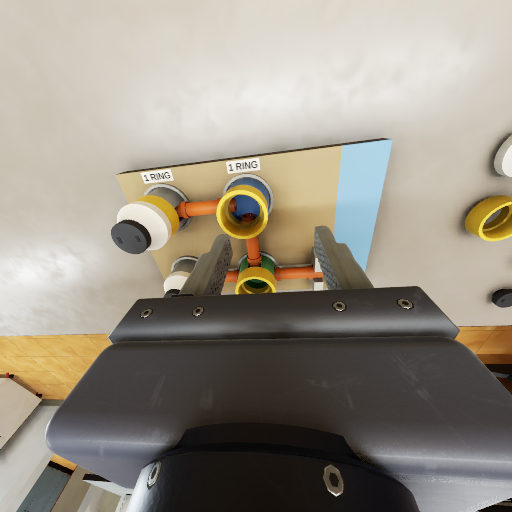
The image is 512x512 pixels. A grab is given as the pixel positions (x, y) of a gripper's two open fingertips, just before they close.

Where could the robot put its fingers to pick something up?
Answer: [[214, 191], [277, 213]]

